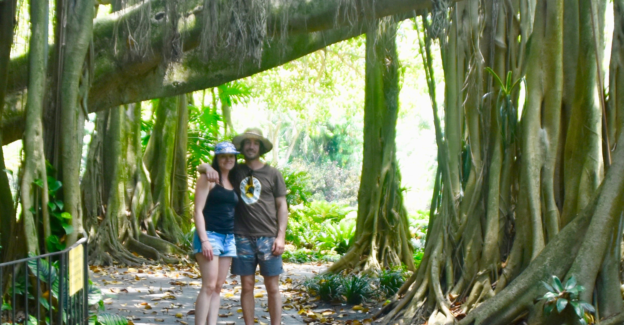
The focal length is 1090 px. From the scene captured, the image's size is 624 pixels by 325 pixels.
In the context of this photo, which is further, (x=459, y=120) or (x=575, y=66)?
(x=459, y=120)

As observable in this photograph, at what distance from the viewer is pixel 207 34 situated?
773 centimetres

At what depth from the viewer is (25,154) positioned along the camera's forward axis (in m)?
6.63

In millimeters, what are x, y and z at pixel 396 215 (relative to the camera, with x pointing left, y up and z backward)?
(-979, -614, -12738)

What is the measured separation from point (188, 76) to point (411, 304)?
264 cm

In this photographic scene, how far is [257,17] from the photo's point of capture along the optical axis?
7.35m

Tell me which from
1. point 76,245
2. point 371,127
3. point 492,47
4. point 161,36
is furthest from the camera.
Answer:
point 371,127

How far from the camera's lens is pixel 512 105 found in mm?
8896

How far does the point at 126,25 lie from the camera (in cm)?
842

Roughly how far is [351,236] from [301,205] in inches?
138

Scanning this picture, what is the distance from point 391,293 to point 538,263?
11.3 ft

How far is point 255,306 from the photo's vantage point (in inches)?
377

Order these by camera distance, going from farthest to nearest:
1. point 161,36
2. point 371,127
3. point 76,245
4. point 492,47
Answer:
point 371,127
point 492,47
point 161,36
point 76,245

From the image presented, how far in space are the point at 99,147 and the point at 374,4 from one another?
359 inches

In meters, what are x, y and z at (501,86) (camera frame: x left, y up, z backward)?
(-1.56, 0.63, -9.16)

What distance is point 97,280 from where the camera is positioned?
42.5 feet

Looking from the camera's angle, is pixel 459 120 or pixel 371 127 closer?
pixel 459 120

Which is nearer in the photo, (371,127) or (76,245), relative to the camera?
(76,245)

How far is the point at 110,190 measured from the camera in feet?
51.0

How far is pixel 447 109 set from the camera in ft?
34.6

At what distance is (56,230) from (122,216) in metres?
9.05

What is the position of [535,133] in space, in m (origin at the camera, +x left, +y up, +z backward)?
(-1.72, 0.22, -8.54)

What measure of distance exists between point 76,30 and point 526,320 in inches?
140
